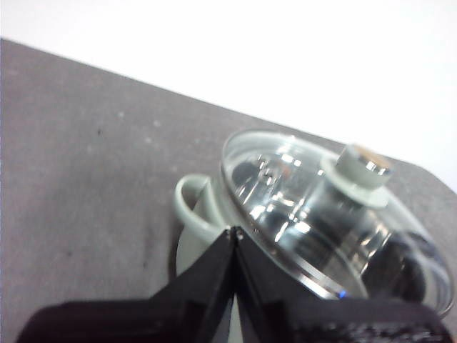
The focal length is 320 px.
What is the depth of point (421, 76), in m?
0.927
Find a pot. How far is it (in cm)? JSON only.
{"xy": [191, 247], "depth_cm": 29.4}
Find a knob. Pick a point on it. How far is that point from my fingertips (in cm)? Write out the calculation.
Where the fingertips would meet: pixel (233, 237), depth ≈ 13.3 cm
Knob: pixel (360, 171), depth ≈ 27.3 cm
Forward = object depth - fingertip depth = 27.3 - 13.3 = 14.0 cm
Right of the fingertips ≈ 10.7 cm
Down from the fingertips ≈ -2.8 cm
Total distance = √(forward² + right² + down²) = √(14.0² + 10.7² + (-2.8)²) = 17.8 cm
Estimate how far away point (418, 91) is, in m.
0.958
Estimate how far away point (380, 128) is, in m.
1.011
